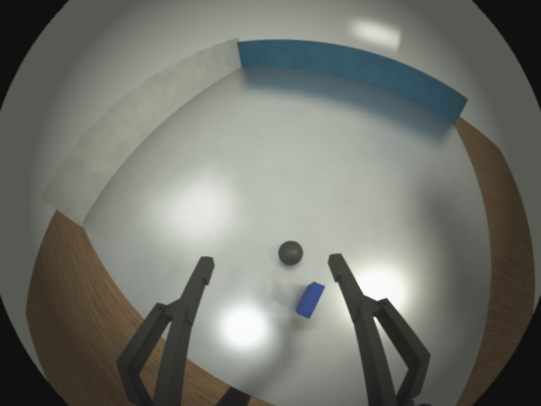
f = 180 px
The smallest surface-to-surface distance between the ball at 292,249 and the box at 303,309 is 38 mm.
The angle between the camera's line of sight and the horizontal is 59°.
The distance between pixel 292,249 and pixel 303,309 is 94 mm.
